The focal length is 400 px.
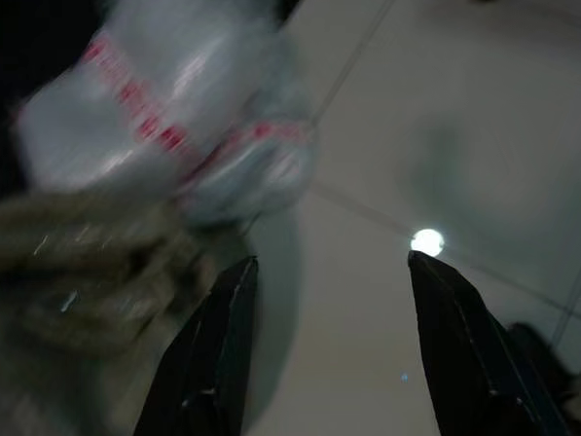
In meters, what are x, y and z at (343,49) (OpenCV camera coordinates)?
(0.117, -0.375, 0.884)

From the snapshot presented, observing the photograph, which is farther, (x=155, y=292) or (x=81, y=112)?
(x=81, y=112)

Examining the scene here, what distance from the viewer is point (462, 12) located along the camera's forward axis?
2.888 ft

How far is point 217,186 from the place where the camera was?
0.70 metres

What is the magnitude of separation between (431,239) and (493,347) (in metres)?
0.69

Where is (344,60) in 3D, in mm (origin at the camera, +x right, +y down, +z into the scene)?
(120, -345, 874)

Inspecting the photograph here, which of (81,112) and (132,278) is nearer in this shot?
(132,278)

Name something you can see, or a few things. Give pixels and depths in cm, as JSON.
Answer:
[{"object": "plastic bag", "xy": [172, 122], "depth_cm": 58.5}]

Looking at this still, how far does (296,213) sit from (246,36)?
32.4 centimetres

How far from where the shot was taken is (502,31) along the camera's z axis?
0.86m

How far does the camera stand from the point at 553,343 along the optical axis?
2.022 feet

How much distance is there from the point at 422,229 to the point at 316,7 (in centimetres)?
57.7

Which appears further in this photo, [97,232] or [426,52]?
[426,52]

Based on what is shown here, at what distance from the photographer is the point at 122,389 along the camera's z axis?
16.00 inches

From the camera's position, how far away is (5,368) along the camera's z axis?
1.092ft

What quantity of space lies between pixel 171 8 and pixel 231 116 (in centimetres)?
17.3

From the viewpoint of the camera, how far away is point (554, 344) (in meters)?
0.61

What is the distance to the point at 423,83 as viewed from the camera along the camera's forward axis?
0.84 m
